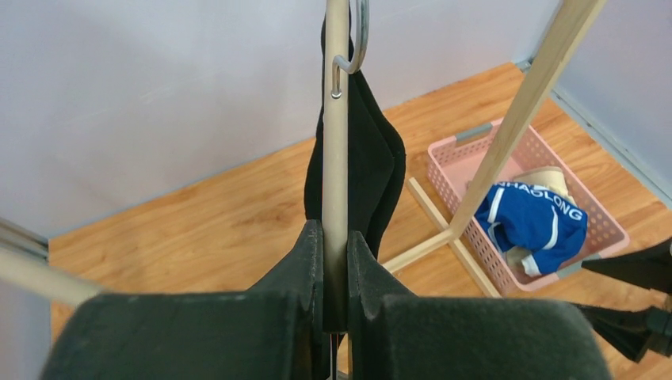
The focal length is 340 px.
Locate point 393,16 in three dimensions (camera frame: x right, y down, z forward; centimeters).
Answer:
(8.9, -30.7, 58.9)

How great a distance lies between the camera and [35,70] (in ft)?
1.385

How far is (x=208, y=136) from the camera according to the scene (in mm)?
626

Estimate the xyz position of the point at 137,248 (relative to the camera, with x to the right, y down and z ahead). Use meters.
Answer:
(-0.386, 0.105, 0.640)

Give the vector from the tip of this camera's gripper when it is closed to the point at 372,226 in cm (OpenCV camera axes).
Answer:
(1.9, 0.1, 5.4)

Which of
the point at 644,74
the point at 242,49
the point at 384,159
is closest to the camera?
the point at 384,159

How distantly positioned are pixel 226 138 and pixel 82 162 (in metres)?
0.232

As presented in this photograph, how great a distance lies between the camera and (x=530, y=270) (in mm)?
516

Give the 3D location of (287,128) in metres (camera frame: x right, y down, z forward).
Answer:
(-0.112, -0.132, 0.699)

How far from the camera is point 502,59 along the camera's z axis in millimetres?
831

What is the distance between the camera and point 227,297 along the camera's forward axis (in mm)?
35

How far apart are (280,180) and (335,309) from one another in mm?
601

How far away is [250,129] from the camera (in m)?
0.660

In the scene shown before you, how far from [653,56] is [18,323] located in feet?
4.018

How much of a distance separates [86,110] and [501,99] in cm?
80.3

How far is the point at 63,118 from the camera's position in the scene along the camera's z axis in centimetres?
48.4

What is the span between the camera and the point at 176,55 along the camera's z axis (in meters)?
0.481

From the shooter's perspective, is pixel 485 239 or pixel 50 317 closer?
pixel 485 239

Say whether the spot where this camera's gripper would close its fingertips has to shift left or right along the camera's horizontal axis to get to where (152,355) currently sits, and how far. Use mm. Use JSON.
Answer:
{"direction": "left", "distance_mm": 17}

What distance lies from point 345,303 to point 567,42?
10.82 inches

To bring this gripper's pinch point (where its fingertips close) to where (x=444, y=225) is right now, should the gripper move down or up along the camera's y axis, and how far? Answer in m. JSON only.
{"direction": "down", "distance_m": 0.039}

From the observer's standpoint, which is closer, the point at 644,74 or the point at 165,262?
the point at 165,262

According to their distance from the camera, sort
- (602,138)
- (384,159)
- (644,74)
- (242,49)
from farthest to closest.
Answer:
(602,138)
(644,74)
(242,49)
(384,159)

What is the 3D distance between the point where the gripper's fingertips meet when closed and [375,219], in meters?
0.057

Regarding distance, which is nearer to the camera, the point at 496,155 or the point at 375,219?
the point at 375,219

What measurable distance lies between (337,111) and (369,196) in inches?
2.65

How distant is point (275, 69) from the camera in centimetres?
57.3
